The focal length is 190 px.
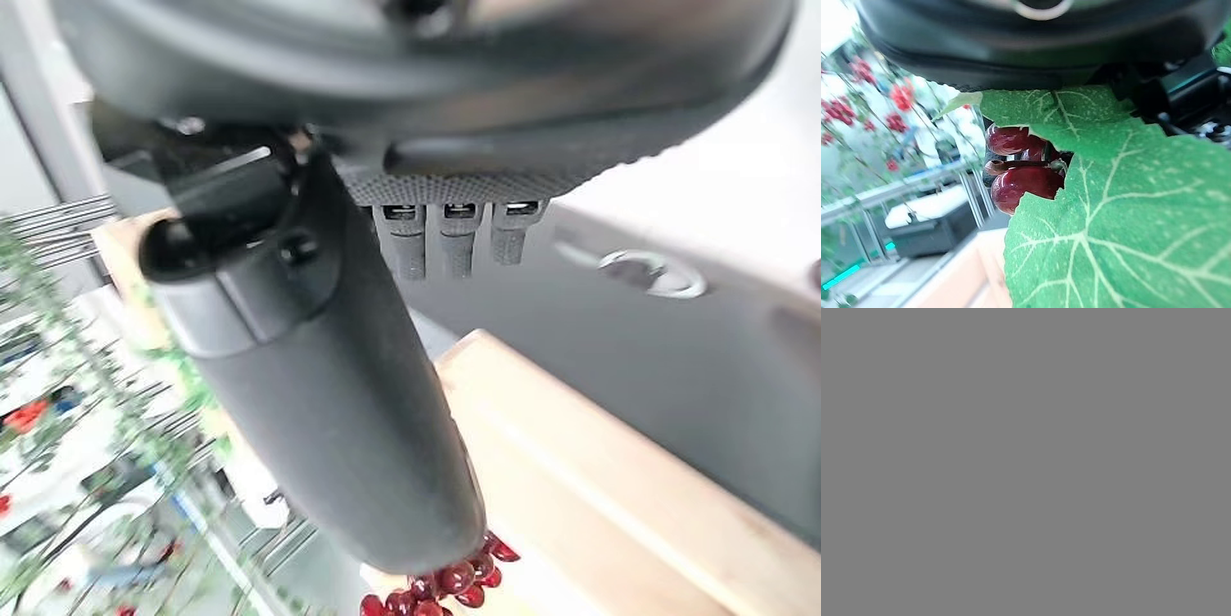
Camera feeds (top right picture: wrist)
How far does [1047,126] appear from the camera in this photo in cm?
6.6

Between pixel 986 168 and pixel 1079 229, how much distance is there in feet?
0.22

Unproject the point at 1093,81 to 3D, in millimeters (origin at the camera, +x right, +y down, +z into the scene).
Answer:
(19, -25, 63)

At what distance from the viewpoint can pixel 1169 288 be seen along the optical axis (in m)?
0.04

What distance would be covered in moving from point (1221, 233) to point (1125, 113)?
0.04m

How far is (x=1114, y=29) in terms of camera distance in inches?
1.90

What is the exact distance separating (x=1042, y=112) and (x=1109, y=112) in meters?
0.02

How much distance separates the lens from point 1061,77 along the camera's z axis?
0.06 metres

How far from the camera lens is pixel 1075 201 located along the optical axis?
0.198 feet

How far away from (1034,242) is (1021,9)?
0.225ft

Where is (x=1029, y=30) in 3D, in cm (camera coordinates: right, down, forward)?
(-0.1, -3.3, 4.9)

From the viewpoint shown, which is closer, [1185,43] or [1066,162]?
[1185,43]

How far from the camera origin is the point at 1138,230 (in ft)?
0.15

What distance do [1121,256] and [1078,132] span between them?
0.118 ft

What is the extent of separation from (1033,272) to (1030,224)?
0.051 feet

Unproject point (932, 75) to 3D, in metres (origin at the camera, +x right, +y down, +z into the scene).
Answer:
(-0.033, -0.028, 0.063)

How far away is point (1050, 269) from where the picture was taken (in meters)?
0.06

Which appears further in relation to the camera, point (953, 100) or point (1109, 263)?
point (953, 100)

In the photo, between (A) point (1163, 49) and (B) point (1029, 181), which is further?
(B) point (1029, 181)

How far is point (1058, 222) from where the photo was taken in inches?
2.48

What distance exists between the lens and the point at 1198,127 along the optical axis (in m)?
0.06
